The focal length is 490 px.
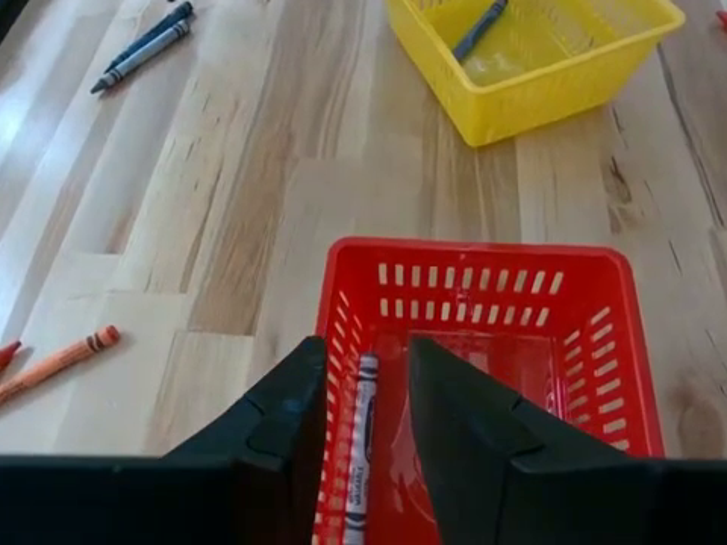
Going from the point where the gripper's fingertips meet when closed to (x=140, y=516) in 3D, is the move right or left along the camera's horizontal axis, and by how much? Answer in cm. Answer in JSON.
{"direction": "left", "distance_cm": 1.8}

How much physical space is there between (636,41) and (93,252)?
12.23 inches

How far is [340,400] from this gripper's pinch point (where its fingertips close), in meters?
0.098

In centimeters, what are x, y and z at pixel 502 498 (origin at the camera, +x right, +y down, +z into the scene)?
(1.8, 2.9, 6.3)

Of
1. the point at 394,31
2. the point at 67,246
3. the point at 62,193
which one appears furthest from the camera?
the point at 394,31

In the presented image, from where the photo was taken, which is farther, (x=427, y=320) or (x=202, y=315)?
(x=202, y=315)

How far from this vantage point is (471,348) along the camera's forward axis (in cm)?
23.3

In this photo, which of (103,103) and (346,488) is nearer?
(346,488)

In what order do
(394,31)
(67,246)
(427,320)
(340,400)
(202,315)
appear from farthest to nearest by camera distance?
(394,31) > (67,246) > (202,315) > (427,320) > (340,400)

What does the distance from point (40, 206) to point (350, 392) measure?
9.49 inches

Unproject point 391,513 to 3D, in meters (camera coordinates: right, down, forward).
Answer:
(0.011, 0.099, 0.201)

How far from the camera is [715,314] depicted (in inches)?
9.28

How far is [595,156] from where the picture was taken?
28.5 centimetres

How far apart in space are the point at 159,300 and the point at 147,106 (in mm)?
159

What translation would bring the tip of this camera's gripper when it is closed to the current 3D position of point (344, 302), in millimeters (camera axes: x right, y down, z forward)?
(-10, -8, 96)

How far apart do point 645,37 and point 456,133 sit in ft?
0.335

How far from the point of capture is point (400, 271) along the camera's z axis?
215 millimetres

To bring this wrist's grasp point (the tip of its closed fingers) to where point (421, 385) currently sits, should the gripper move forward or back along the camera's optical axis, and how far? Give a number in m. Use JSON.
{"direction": "back", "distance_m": 0.018}

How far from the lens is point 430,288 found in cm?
21.6

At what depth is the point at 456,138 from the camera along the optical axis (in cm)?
30.0

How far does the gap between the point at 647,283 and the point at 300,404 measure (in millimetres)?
227

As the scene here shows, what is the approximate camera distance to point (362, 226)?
275 millimetres

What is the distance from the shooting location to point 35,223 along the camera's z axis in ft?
0.967

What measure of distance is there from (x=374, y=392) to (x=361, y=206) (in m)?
0.110

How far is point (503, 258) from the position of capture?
0.197m

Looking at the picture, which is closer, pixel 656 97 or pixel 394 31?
pixel 656 97

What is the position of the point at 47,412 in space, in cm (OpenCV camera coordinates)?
(-16.0, 7.1, 23.5)
